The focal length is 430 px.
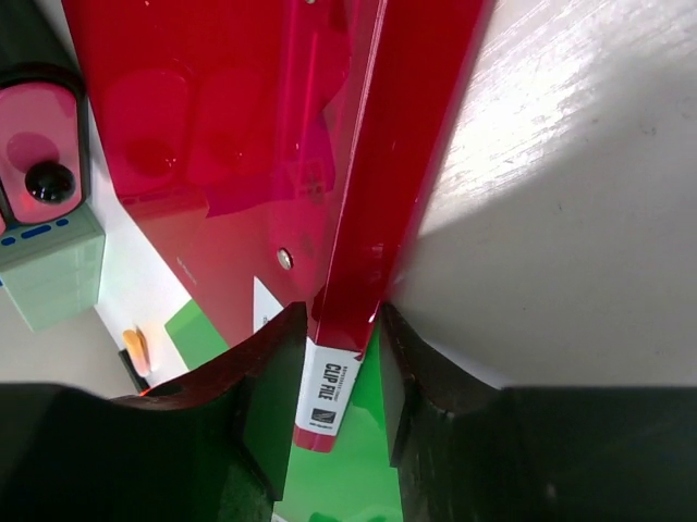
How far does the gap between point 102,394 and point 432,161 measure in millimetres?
822

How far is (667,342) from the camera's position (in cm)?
8.7

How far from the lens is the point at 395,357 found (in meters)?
0.099

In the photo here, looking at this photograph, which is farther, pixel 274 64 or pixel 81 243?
pixel 81 243

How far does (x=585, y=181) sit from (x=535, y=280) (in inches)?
1.09

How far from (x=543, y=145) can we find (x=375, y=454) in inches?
6.36

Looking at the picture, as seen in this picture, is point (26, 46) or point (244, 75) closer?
point (244, 75)

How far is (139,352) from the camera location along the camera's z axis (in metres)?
0.522

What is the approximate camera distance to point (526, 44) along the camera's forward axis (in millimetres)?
82

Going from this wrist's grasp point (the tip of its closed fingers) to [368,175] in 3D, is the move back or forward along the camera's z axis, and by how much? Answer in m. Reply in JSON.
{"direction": "back", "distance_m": 0.037}

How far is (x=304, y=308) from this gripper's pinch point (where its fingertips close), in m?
0.013

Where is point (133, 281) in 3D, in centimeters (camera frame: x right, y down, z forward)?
(-21.8, 2.2, 41.2)

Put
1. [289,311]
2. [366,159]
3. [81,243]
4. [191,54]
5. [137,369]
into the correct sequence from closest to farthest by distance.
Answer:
[366,159], [289,311], [191,54], [81,243], [137,369]

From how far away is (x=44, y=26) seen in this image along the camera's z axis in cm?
24.8

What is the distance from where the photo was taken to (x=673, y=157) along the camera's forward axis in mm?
73

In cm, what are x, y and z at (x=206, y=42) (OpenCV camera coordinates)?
(-5.2, -7.4, 14.5)

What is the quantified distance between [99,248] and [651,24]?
18.94 inches

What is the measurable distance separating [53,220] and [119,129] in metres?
0.189

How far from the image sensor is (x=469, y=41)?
0.285 ft

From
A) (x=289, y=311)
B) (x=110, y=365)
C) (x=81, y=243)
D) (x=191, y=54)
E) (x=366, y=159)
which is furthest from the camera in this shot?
(x=110, y=365)

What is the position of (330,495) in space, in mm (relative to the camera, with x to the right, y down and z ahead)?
(-17, 148, 264)

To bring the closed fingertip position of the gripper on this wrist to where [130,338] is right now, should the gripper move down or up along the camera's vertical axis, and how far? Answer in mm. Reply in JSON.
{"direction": "down", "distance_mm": 76}

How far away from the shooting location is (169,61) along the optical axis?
170 millimetres

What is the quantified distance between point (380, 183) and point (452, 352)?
0.194ft

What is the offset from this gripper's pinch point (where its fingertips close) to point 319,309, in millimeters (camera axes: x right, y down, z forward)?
(-8, -1, 1)

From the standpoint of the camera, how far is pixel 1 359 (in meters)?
0.678

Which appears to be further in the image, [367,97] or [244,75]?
[244,75]
